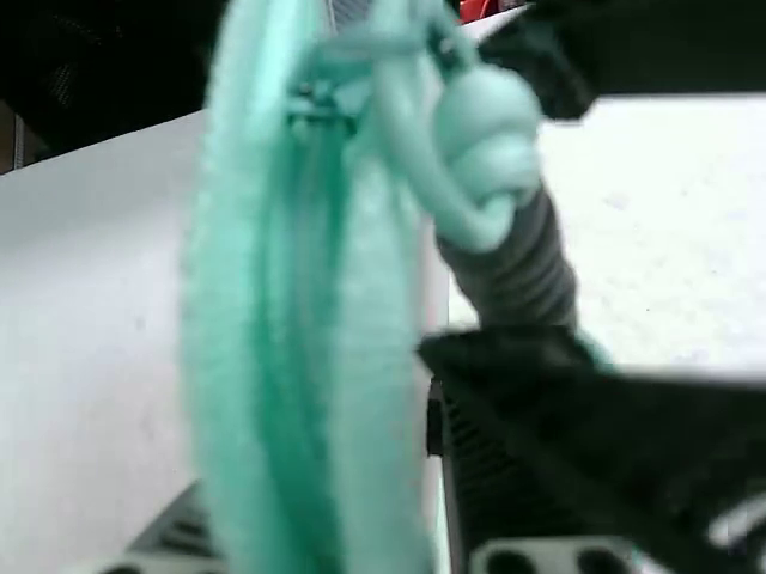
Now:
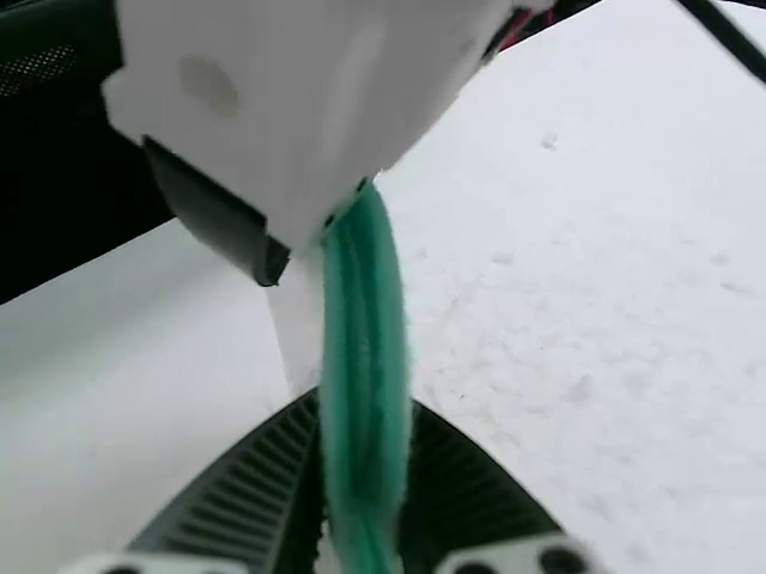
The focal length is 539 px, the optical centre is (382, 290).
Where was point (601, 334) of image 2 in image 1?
[728, 320]
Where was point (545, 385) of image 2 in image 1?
[651, 364]
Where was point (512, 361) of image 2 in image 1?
[617, 330]
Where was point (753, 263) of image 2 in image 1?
out of view
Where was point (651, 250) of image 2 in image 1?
out of view
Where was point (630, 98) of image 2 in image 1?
out of view
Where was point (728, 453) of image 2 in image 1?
out of view
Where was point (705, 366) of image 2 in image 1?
out of view
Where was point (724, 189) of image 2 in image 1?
out of view
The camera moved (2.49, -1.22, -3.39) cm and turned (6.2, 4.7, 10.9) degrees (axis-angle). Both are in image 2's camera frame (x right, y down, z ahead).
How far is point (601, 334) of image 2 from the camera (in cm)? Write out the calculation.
Match in image 1: (728, 320)
Lens distortion: small
Corrected for the turn = (728, 320) rotated by (-6.2, -4.7, -10.9) degrees = (675, 316)
Disparity in x = 675 - 601 = 74 px
Pixels from centre = 675 - 382 = 293 px
Depth = (focal length * move right - pixels from centre * move ahead) / disparity = (539 * 2.49 - 293 * (-3.39)) / 74 = (1342.11 - (-993.27)) / 74 = 2335.38 / 74 = 31.6 cm
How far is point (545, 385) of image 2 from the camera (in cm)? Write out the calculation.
Match in image 1: (651, 364)
Lens distortion: small
Corrected for the turn = (651, 364) rotated by (-6.2, -4.7, -10.9) degrees = (616, 373)
Disparity in x = 616 - 545 = 71 px
Pixels from centre = 616 - 382 = 234 px
Depth = (focal length * move right - pixels from centre * move ahead) / disparity = (539 * 2.49 - 234 * (-3.39)) / 71 = (1342.11 - (-793.26)) / 71 = 2135.37 / 71 = 30.1 cm
